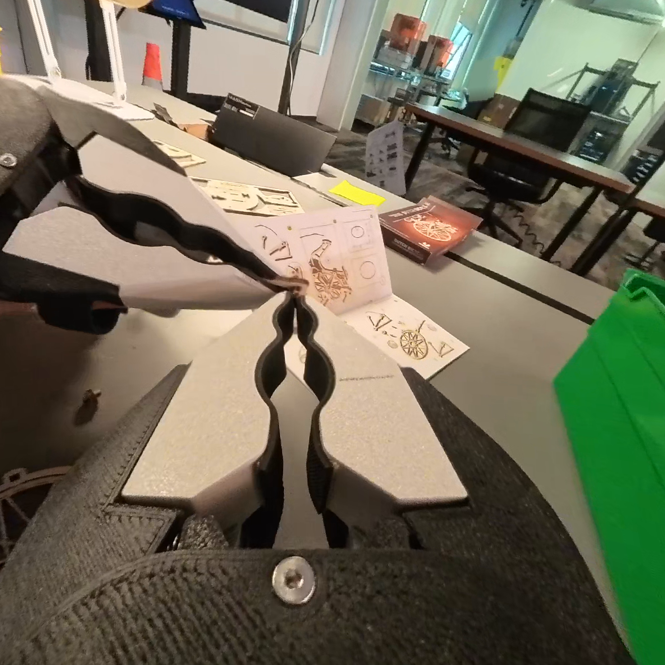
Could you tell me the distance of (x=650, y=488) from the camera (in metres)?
0.195

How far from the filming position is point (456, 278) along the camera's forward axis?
0.445 m

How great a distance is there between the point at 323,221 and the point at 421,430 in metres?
0.251

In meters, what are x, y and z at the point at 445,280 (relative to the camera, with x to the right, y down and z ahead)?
(0.127, -0.061, 0.432)

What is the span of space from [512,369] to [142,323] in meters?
0.298

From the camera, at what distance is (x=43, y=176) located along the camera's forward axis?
5.27 inches

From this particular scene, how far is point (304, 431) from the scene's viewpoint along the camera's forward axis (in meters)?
0.207

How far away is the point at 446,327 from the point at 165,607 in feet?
1.079

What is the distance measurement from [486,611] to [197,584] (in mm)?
38

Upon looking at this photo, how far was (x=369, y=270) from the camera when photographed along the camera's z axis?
34.1 centimetres

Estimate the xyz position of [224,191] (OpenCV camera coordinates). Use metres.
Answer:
(-0.137, -0.177, 0.439)

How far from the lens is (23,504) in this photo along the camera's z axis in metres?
0.134

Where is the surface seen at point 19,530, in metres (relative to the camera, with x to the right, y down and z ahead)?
(-0.120, 0.075, 0.128)

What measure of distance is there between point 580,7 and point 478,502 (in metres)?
7.223

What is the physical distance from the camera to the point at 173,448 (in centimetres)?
7.1

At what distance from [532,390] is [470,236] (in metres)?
0.343

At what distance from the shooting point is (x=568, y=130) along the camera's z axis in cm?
268.5

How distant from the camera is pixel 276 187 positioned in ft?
1.678
